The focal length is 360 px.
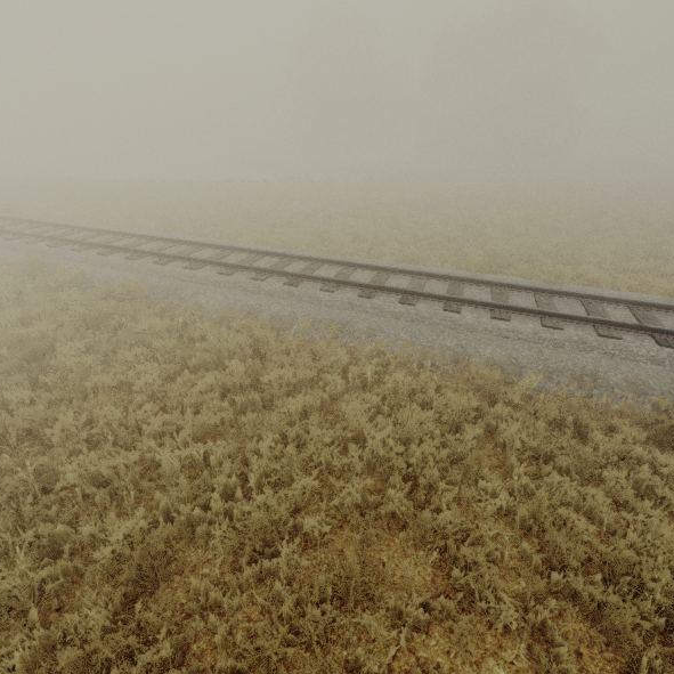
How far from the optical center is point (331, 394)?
6.82 meters

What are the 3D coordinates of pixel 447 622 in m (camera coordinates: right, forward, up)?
(1.15, 3.92, -2.98)

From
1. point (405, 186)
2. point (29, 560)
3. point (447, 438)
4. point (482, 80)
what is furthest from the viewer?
point (482, 80)

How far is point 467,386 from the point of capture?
7237mm

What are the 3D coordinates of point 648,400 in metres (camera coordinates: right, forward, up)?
(5.48, 6.58, -1.12)

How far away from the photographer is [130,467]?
502cm

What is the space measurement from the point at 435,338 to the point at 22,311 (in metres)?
10.1

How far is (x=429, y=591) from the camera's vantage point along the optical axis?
13.7 feet

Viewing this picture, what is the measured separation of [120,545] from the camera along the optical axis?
4007 millimetres

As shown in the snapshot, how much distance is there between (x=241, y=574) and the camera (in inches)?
167

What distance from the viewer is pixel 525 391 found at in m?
6.89

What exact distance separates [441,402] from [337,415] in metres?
1.89

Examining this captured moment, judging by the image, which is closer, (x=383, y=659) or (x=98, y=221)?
(x=383, y=659)

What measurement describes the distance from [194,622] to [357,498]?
216cm

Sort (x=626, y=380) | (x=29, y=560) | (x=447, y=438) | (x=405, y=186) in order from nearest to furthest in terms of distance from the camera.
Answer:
(x=29, y=560), (x=447, y=438), (x=626, y=380), (x=405, y=186)

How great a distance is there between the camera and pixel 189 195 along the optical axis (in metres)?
24.7

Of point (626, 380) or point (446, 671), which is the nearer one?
point (446, 671)

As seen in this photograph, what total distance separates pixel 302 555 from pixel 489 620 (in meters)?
2.06

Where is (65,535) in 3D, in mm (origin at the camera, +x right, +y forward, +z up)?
(-3264, 4374, -2379)
